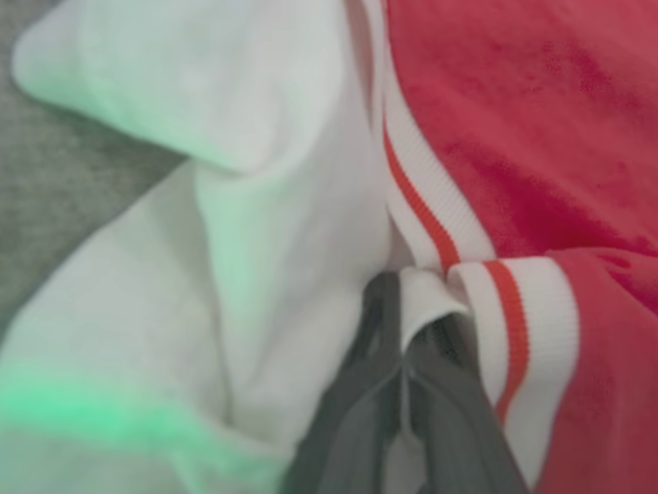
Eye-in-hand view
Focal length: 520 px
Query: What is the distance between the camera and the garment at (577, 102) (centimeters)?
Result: 11.6
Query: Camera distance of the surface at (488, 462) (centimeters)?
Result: 6.1
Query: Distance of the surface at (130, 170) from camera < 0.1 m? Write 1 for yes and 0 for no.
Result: 1
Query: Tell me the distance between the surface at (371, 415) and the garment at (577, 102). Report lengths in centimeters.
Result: 9.2
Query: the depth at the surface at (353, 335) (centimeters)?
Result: 8.0
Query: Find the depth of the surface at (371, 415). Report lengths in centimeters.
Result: 6.7
